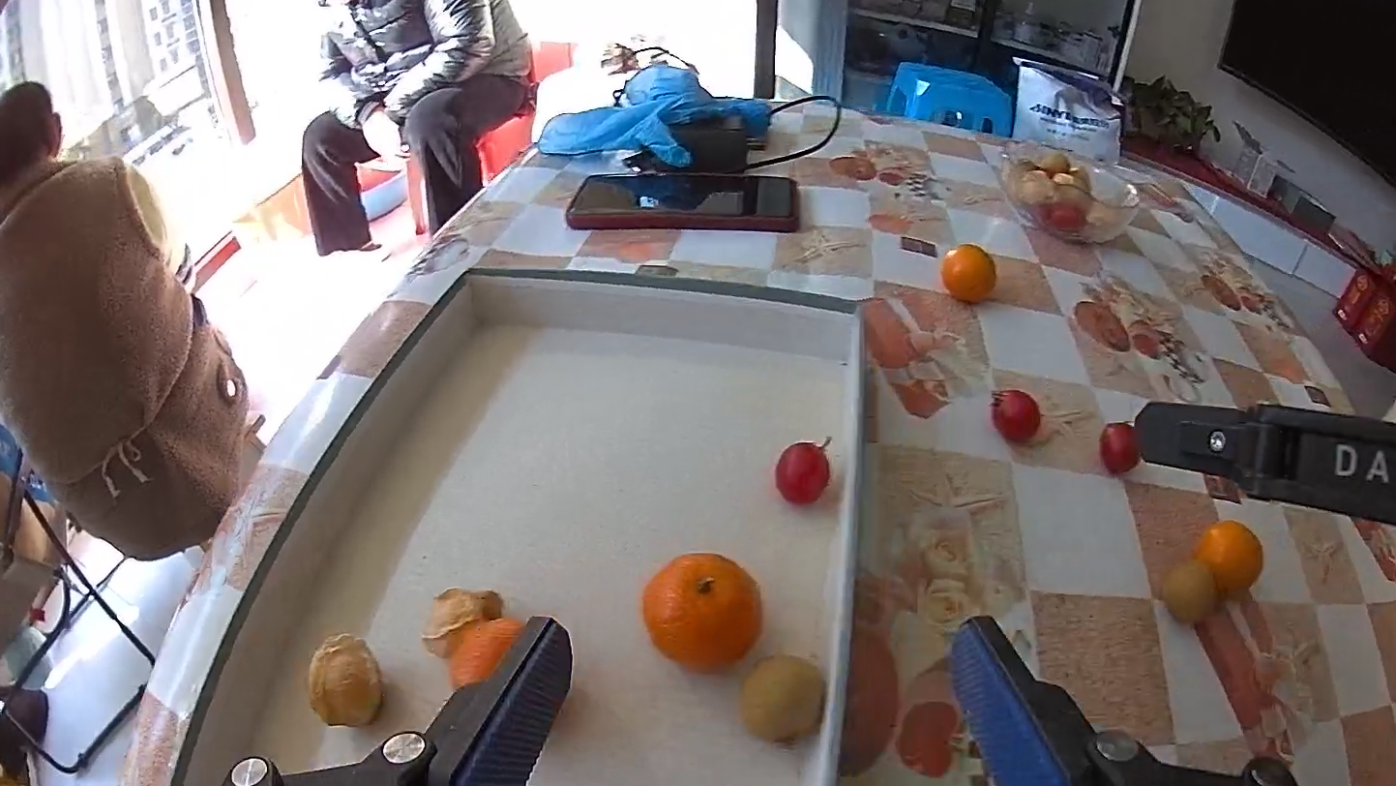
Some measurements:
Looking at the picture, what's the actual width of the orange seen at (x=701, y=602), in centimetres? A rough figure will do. 4 centimetres or so.
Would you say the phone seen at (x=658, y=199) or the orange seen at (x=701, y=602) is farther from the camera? The phone is the more distant one.
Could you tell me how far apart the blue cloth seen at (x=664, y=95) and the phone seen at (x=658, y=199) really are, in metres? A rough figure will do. They're about 0.11 metres apart.
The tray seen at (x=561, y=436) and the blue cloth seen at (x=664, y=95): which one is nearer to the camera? The tray.
